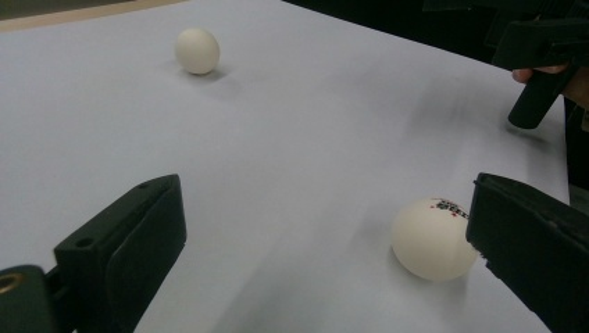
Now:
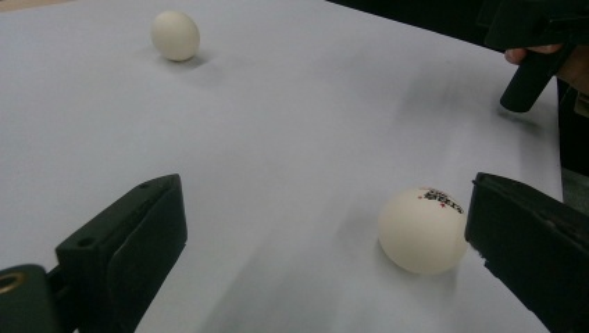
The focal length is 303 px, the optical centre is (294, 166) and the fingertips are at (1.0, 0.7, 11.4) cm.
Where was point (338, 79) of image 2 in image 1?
[350, 94]
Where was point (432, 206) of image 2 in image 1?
[444, 215]
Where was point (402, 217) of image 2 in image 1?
[415, 225]
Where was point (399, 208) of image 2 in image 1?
[411, 217]
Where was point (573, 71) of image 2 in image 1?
[578, 91]
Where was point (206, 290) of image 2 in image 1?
[218, 291]
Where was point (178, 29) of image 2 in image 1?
[200, 46]
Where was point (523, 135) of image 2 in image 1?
[530, 150]
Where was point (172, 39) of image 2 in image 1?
[194, 54]
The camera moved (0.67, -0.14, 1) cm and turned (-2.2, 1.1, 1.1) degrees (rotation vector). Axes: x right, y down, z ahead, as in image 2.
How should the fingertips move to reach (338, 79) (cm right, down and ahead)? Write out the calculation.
In image 1: (350, 94)
Lens distortion: small
Without the rotation = (350, 94) rotated by (2.2, -1.1, -1.1) degrees = (343, 81)
Shift in x = 343 - 338 = 5 px, too small to triangulate
Estimated depth ≈ 28.3 cm
Right of the camera = (x - centre x) * depth / focal length = (338 - 294) * 28.3 / 303 = 4.1 cm
Down from the camera = (y - centre y) * depth / focal length = (79 - 166) * 28.3 / 303 = -8.1 cm
From the fingertips = (right, down, depth) - fingertips = (4.1, -8.1, 28.3) - (1.0, 0.7, 11.4) = (3.1, -8.8, 16.9) cm
Is that point where the fingertips would close? no
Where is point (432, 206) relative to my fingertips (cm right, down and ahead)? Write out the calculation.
In image 1: (444, 215)
Lens distortion: small
Without the rotation = (444, 215) rotated by (2.2, -1.1, -1.1) degrees = (437, 200)
Shift in y = 200 - 206 = -6 px, too small to triangulate
Estimated depth ≈ 12.8 cm
Right of the camera = (x - centre x) * depth / focal length = (432 - 294) * 12.8 / 303 = 5.8 cm
Down from the camera = (y - centre y) * depth / focal length = (206 - 166) * 12.8 / 303 = 1.7 cm
From the fingertips = (right, down, depth) - fingertips = (5.8, 1.7, 12.8) - (1.0, 0.7, 11.4) = (4.8, 1.0, 1.4) cm
Is that point where the fingertips would close? maybe
